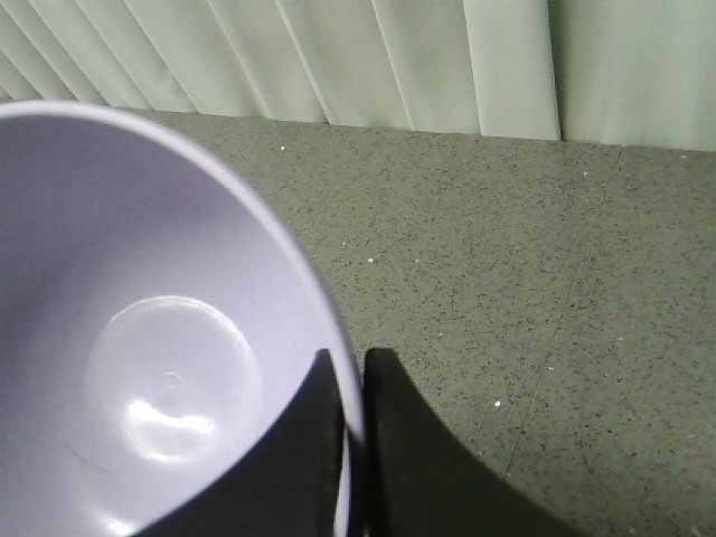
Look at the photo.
**Question:** Please estimate how far the surface at (x=216, y=326) lies from the surface at (x=248, y=223). Use mm. A rough figure will do.
**Answer:** about 42 millimetres

**Question:** Please estimate how far the surface at (x=93, y=420) lies from the surface at (x=347, y=27). Use mm. A rough figure will do.
**Answer:** about 585 millimetres

**Question:** Please estimate how far the surface at (x=257, y=280) lies from the surface at (x=177, y=338). Use mm. A rough figure will do.
**Answer:** about 37 millimetres

